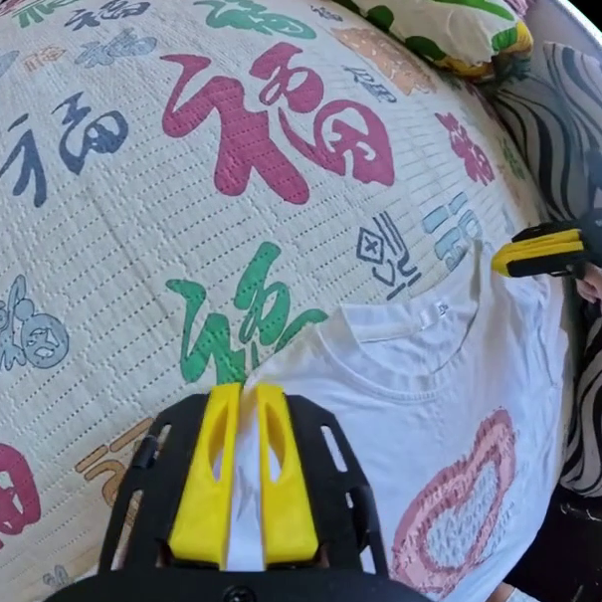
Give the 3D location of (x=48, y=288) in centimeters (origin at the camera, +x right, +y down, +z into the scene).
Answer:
(-14.2, -1.8, 12.1)

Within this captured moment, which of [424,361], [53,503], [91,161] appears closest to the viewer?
[53,503]

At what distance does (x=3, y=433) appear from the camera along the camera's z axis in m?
0.089

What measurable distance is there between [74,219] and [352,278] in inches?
7.18

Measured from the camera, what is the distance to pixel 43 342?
114 mm

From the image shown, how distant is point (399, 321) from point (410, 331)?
13mm

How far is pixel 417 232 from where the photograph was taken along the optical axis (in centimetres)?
23.7

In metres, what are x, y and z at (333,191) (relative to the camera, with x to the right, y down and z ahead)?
(0.026, -0.081, 0.206)

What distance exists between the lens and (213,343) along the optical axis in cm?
15.1

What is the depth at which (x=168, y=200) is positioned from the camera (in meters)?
0.158

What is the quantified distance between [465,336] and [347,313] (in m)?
0.133

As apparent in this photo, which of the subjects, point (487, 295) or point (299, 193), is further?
point (487, 295)

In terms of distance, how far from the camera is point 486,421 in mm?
241

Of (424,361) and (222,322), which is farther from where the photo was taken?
(424,361)

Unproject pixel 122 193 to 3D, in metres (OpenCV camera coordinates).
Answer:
(-0.104, -0.074, 0.149)

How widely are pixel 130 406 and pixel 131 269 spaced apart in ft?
0.258

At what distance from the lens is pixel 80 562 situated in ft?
0.280

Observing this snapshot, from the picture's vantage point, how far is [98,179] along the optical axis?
14.4 cm

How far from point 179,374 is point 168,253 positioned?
0.232 ft

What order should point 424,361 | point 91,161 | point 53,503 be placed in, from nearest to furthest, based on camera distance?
point 53,503
point 91,161
point 424,361

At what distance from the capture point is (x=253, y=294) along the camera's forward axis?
166 mm

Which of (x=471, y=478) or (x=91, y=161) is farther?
(x=471, y=478)

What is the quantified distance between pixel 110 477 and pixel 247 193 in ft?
0.640
